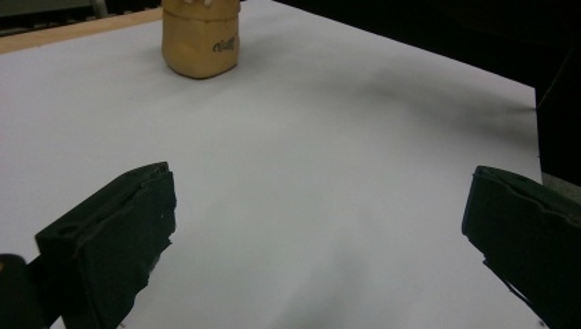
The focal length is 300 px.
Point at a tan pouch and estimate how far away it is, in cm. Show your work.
Pixel: (200, 43)
Opposite edges: (163, 39), (239, 39)
Span in the image = 239 - 163 = 76 px
True span ~ 7.6 cm
Distance from the camera = focal length * true span / span in the image = 300 * 7.6 / 76 = 30.0 cm
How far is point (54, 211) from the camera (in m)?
0.173
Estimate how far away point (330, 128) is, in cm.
28.1
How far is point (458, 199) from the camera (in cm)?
23.2
